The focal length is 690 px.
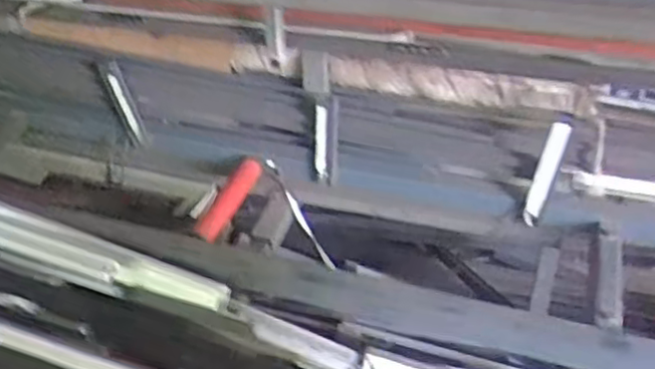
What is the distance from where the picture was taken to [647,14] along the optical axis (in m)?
0.605

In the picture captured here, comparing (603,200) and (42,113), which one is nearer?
(603,200)

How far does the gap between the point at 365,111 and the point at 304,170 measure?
0.159 meters

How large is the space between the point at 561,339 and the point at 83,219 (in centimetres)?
70.7

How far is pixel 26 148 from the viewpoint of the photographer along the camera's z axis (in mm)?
1344

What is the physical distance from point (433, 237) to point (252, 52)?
595mm

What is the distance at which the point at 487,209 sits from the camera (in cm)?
112.6

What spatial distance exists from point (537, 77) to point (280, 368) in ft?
1.823

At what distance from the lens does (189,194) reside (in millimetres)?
1342

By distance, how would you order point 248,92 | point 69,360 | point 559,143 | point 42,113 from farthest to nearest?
point 42,113
point 248,92
point 559,143
point 69,360

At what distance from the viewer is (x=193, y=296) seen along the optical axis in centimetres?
99.7

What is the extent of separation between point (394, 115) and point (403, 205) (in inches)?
5.91

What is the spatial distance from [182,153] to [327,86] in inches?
12.09

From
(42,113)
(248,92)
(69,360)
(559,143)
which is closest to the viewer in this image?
(69,360)

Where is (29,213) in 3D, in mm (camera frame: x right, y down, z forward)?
(-446, 44, 1039)

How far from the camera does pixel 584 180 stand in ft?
3.566

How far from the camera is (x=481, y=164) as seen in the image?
1105 mm

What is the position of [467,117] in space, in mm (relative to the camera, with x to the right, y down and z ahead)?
(221, -106, 1098)

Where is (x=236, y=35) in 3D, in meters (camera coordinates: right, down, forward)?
(-0.138, -0.226, 1.054)

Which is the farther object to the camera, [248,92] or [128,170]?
[128,170]

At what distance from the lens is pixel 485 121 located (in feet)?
3.572

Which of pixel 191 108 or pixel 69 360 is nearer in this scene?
pixel 69 360

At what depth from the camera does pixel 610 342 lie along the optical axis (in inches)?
33.05
